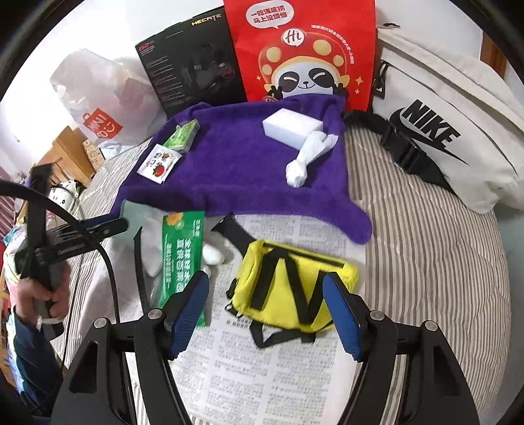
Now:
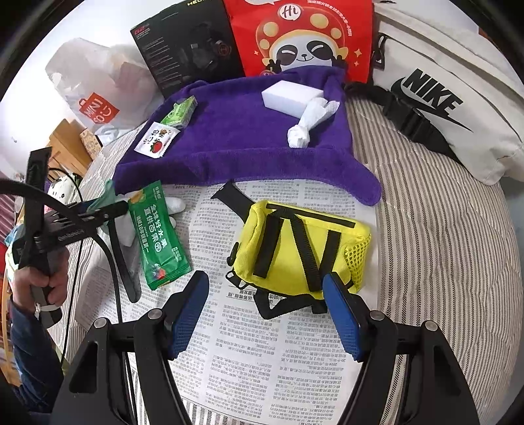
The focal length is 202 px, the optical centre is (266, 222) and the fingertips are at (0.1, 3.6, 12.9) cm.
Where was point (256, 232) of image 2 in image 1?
[253, 271]
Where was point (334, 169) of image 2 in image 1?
[328, 208]
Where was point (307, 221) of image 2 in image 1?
[300, 261]
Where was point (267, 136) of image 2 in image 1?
[266, 169]
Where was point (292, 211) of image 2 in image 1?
[286, 251]
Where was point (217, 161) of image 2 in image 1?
[218, 195]
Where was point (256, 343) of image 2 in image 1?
[251, 366]
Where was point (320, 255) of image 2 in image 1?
[310, 292]
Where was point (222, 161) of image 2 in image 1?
[222, 195]
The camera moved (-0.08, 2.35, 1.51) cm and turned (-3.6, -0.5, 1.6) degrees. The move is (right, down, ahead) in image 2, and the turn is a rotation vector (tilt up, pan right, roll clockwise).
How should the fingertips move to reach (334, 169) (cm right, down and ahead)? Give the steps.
Same point in image 1: (328, 208)
Lens distortion: too large to triangulate
Estimated depth: about 18.4 cm
Right of the camera: about 6.6 cm
Down from the camera: about -5.2 cm
Offset = (right, down, depth) - fingertips = (6.6, -5.2, 18.4) - (0.1, 3.6, 12.9) = (6.5, -8.8, 5.5) cm
Would the fingertips close on that exact spot? no
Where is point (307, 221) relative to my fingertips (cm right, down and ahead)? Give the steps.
Same point in image 1: (300, 261)
Lens distortion: small
Without the rotation = (300, 261) rotated by (3.6, 0.5, -1.6) degrees = (302, 247)
Disparity in y = 247 - 221 = 26 px
Pixels from centre = 247 - 222 = 25 px
Depth = (focal length * move down - pixels from centre * move ahead) / disparity = (202 * 2.35 - 25 * 1.51) / 26 = (474.7 - 37.75) / 26 = 436.95 / 26 = 16.8 cm
Right of the camera = (x - centre x) * depth / focal length = (307 - 266) * 16.8 / 202 = 3.4 cm
Down from the camera = (y - centre y) * depth / focal length = (221 - 222) * 16.8 / 202 = -0.1 cm
Offset = (right, down, depth) - fingertips = (3.4, -0.1, 16.8) - (0.1, 3.6, 12.9) = (3.3, -3.7, 3.9) cm
Would the fingertips close on that exact spot? no
